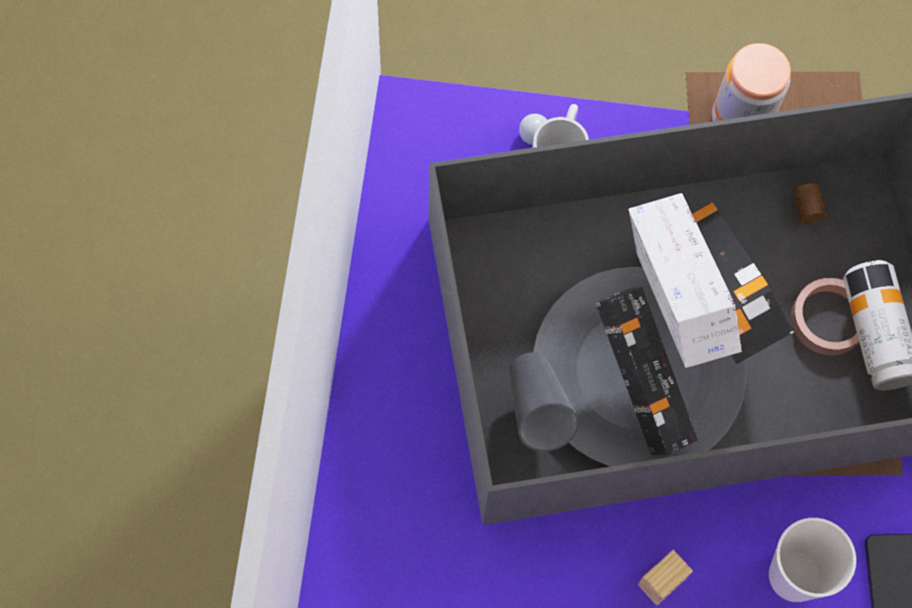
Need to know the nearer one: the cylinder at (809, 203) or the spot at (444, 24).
the cylinder at (809, 203)
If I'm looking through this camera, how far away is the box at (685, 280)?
roughly 180 centimeters
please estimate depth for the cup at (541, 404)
roughly 188 centimeters
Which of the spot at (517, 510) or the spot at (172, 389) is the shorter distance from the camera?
the spot at (517, 510)
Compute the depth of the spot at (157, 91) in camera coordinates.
roughly 307 centimeters
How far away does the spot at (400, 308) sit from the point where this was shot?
roughly 205 centimeters
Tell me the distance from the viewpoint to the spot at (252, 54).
roughly 310 centimeters
